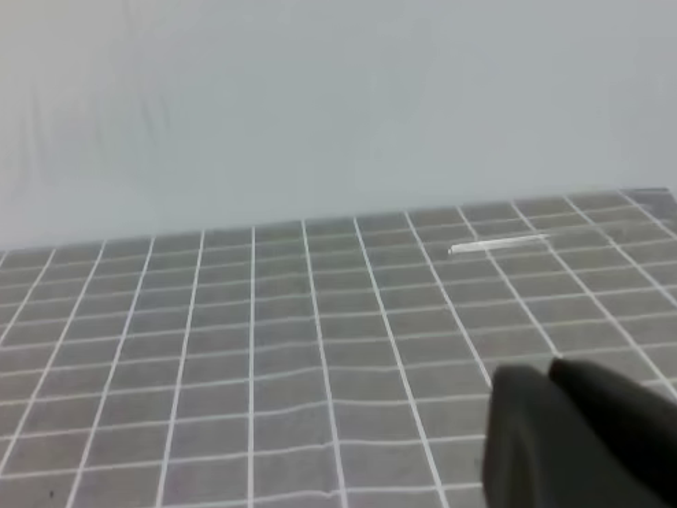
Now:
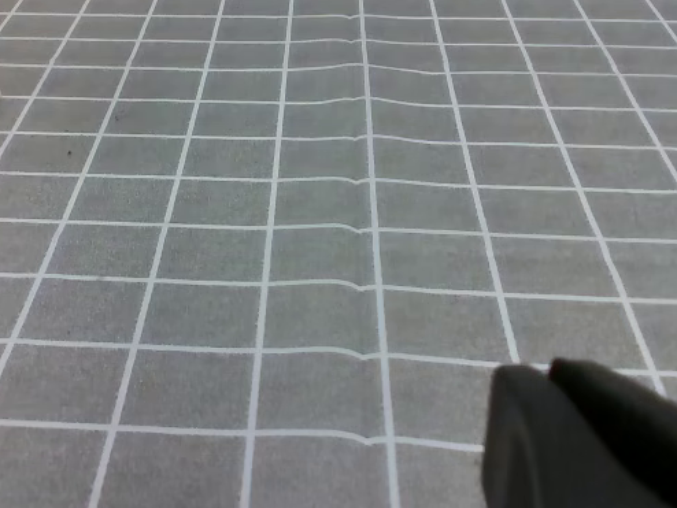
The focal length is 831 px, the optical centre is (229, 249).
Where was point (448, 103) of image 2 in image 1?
[404, 398]
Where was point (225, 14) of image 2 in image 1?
[193, 327]
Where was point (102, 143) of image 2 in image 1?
[82, 478]
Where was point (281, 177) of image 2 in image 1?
[256, 496]
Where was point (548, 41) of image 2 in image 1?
[489, 325]
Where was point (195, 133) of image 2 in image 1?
[171, 457]
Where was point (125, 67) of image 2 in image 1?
[102, 393]
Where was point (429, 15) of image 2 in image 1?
[377, 310]
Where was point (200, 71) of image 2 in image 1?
[173, 389]
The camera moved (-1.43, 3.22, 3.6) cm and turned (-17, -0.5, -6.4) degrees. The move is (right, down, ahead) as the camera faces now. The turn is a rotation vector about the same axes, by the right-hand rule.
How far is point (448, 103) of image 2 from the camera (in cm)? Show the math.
Same point in image 1: (404, 398)
Lens distortion: small
With the camera's turn undone = (404, 398) rotated by (17, 0.5, 6.4) degrees = (406, 169)
Disparity in y = 169 − 103 = 66 px
Pixels from centre = 169 − 249 = -80 px
Depth = (focal length × move down − pixels from centre × move ahead) ÷ disparity = (831 × 3.22 − (-80) × 3.6) ÷ 66 = (2675.82 − (-288)) ÷ 66 = 2963.82 ÷ 66 = 44.9 cm
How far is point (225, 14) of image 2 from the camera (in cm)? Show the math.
Same point in image 1: (193, 327)
Lens distortion: small
With the camera's turn undone = (193, 327) rotated by (17, 0.5, 6.4) degrees = (205, 74)
Disparity in y = 74 − 14 = 60 px
Pixels from centre = 74 − 249 = -175 px
Depth = (focal length × move down − pixels from centre × move ahead) ÷ disparity = (831 × 3.22 − (-175) × 3.6) ÷ 60 = (2675.82 − (-630)) ÷ 60 = 3305.82 ÷ 60 = 55.1 cm
